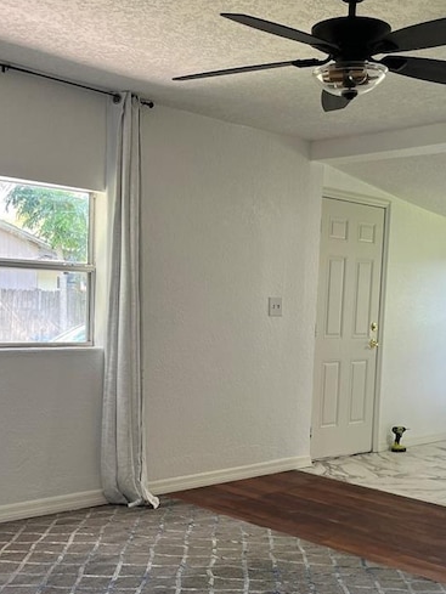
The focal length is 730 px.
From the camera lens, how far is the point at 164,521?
4.04 metres

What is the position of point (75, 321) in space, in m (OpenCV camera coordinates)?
(-0.88, 0.15, 4.41)

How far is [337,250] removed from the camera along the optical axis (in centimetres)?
600

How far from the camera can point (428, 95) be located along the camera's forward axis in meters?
4.04

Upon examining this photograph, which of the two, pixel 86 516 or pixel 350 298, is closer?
pixel 86 516

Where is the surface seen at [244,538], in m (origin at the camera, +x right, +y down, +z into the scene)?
(0.12, 1.29, 3.78)

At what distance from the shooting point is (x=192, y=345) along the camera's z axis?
15.8 feet

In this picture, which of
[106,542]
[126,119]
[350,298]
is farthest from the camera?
[350,298]

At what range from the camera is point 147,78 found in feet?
13.6

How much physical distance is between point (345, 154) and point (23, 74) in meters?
2.28

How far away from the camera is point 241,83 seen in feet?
13.3

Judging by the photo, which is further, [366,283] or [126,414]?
[366,283]

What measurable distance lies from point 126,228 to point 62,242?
38cm

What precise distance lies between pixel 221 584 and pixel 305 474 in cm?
234

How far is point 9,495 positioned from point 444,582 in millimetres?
2363

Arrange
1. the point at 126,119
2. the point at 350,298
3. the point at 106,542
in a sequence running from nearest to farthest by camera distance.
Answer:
the point at 106,542 → the point at 126,119 → the point at 350,298

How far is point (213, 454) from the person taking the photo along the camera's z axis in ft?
16.3

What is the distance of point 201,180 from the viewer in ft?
16.0

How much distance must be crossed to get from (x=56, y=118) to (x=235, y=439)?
240 cm

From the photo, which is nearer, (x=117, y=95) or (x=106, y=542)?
(x=106, y=542)

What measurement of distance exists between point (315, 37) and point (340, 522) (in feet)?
9.00

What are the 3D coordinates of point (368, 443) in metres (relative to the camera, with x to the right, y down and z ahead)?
(1.30, 1.31, 6.33)

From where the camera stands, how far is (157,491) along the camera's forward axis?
4627 millimetres
